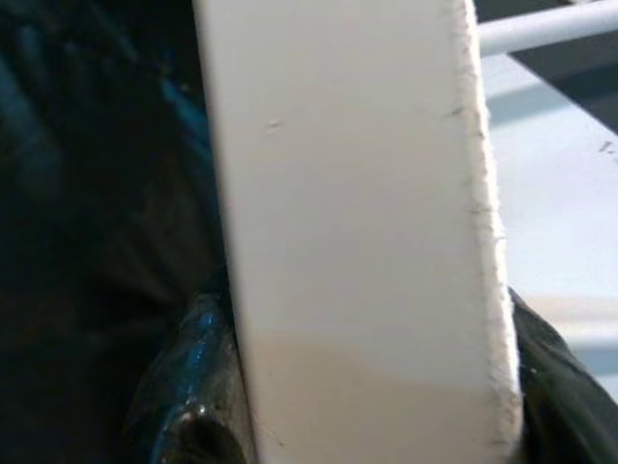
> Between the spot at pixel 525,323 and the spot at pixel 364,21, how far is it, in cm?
4.9 cm.
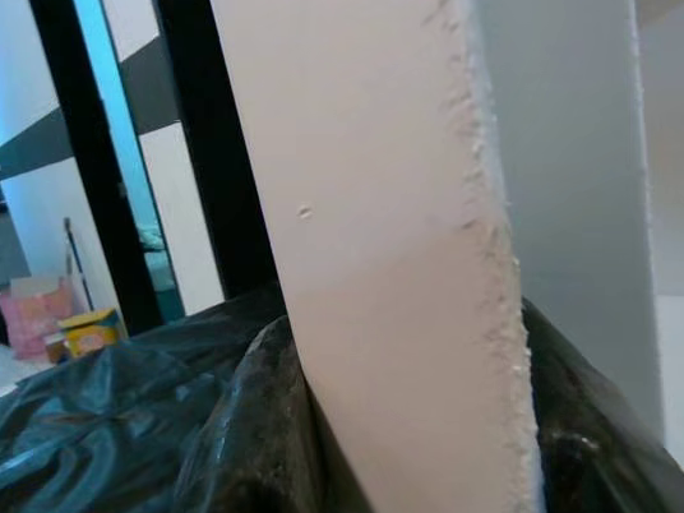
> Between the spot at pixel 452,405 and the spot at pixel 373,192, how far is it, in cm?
2.7 cm.
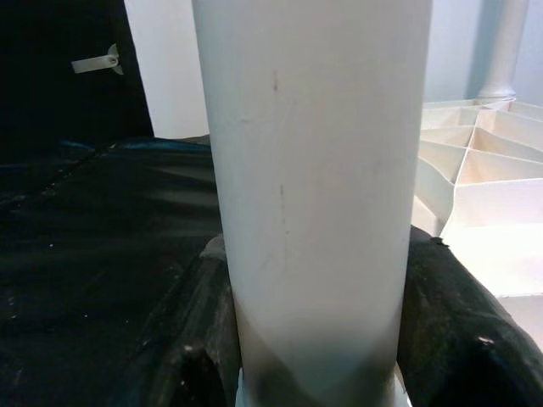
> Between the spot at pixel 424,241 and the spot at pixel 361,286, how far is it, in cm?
2.1 cm.
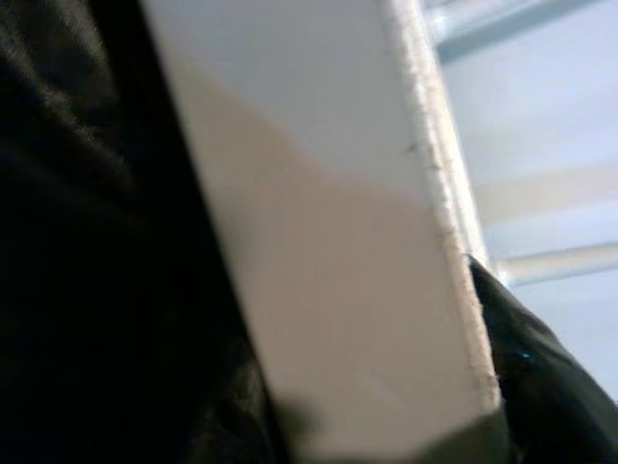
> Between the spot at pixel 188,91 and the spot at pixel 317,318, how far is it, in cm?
4.1 cm.
